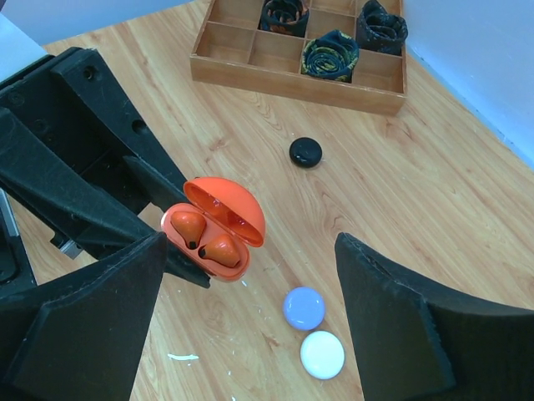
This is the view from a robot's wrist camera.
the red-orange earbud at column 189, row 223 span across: 1.3 centimetres
